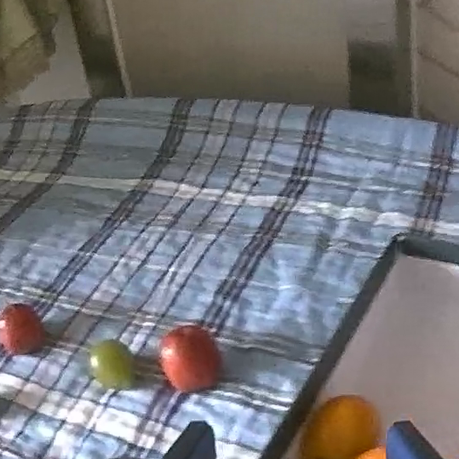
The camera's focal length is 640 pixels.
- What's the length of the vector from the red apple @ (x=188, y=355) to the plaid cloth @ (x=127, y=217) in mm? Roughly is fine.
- roughly 195 mm
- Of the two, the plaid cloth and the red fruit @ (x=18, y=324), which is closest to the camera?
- the red fruit
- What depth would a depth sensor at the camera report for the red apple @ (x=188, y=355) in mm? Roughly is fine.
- roughly 324 mm
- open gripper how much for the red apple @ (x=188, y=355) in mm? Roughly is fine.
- roughly 32 mm
